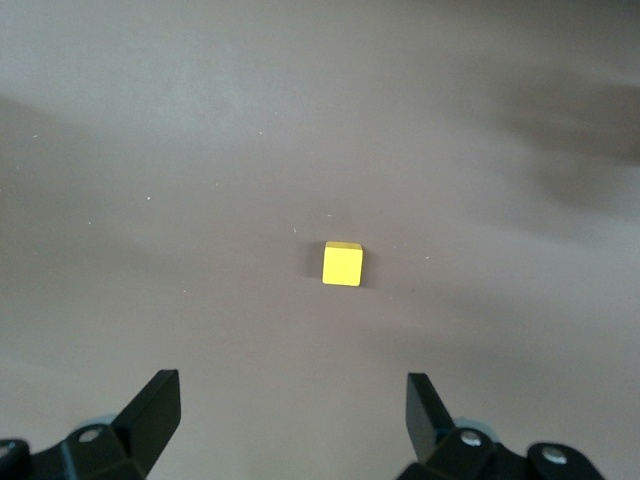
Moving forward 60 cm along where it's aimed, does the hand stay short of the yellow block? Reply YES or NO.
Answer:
NO
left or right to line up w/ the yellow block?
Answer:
right
